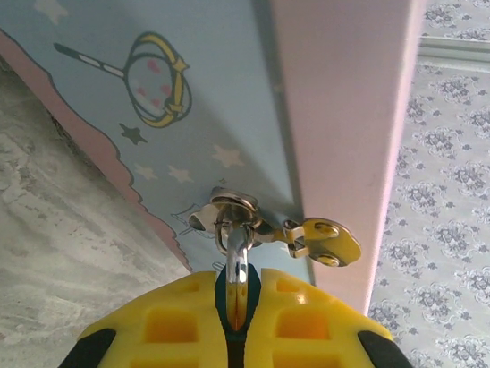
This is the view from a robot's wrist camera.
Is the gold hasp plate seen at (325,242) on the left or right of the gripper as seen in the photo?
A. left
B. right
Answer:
B
